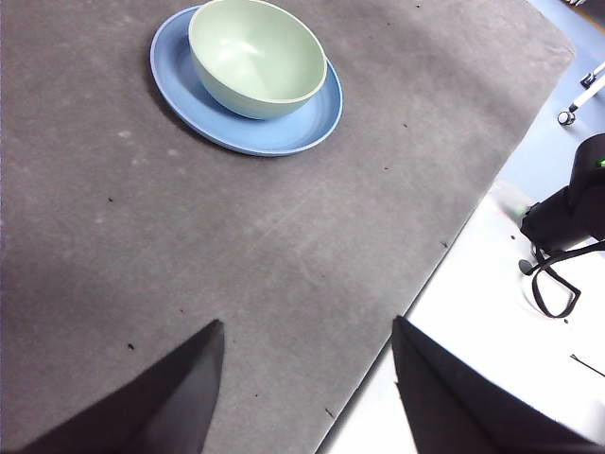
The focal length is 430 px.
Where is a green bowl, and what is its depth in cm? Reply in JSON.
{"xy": [259, 61], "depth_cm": 48.8}
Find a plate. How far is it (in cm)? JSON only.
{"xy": [288, 134], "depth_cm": 45.4}
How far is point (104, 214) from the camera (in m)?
0.347
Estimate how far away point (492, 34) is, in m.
0.713
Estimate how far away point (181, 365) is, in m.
0.093
